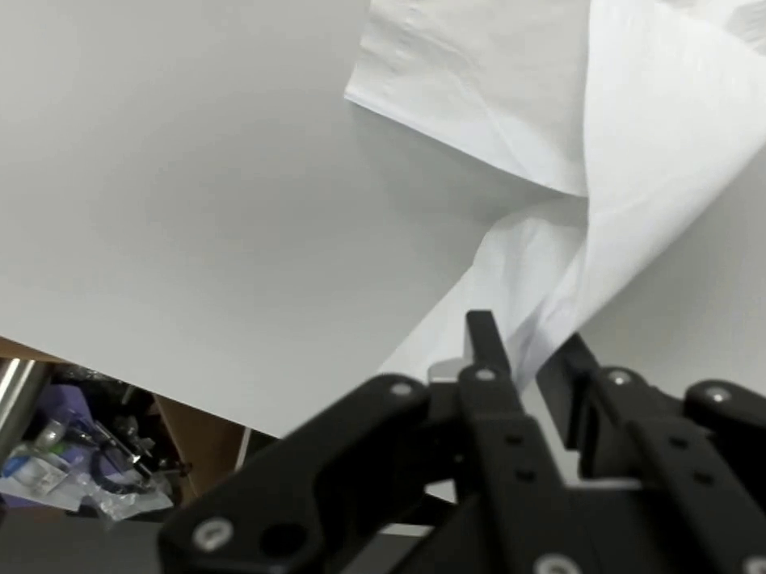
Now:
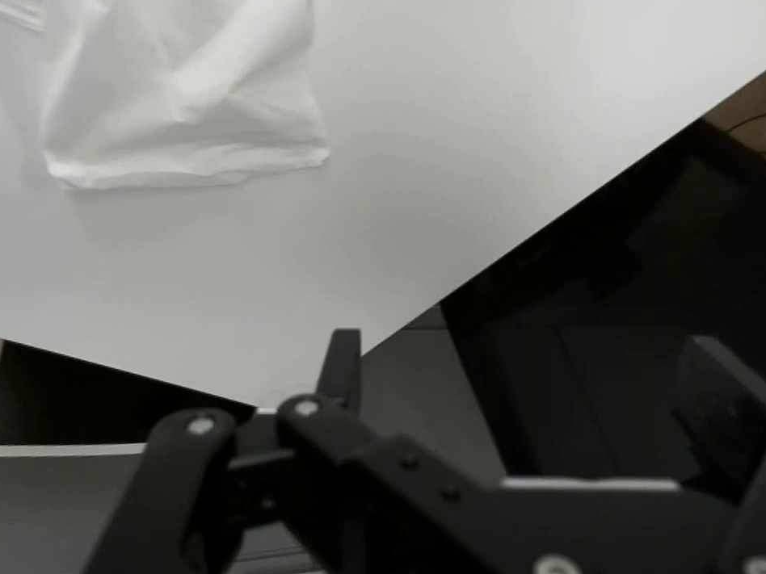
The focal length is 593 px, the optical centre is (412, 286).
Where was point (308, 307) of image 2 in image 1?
hidden
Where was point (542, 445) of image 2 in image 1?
out of view
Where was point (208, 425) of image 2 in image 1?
on the gripper
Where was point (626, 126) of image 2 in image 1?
out of view
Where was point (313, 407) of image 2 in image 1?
on the gripper
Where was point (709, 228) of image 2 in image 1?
out of view
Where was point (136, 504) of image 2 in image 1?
on the gripper
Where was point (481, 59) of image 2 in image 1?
out of view
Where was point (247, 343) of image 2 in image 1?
hidden
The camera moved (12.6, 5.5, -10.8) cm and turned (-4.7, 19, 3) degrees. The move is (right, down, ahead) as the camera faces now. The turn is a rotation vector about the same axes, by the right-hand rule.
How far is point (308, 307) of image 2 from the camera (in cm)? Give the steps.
Same point in image 1: hidden, so can't triangulate
Depth ≈ 66.2 cm
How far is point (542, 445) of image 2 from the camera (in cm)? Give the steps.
Same point in image 1: out of view, so can't triangulate
Depth ≈ 79.7 cm
